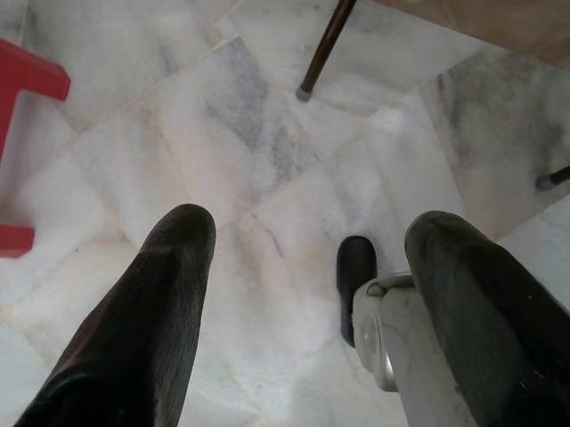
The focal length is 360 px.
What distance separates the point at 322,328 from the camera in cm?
64.2

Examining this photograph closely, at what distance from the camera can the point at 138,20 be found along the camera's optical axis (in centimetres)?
62.6

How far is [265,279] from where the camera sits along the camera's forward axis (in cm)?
63.9

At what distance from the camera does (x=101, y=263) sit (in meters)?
0.63

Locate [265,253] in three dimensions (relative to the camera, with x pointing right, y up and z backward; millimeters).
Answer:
(-41, -67, -639)

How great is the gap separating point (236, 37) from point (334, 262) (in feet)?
1.43

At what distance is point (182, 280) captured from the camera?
70 millimetres

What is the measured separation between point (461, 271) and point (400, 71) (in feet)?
2.12

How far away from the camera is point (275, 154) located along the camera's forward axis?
636 mm

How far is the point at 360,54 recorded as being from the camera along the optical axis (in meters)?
0.64

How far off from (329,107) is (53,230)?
0.54m

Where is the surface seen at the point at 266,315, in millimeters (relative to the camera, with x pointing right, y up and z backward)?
(-40, -177, -640)

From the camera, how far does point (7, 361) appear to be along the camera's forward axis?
0.63 meters

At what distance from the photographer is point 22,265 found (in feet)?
2.06

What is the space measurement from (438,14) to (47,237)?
68.8 centimetres

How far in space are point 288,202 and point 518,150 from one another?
432mm

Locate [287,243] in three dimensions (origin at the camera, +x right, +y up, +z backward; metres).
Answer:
(-0.003, -0.048, -0.639)

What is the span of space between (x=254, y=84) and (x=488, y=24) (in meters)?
0.38
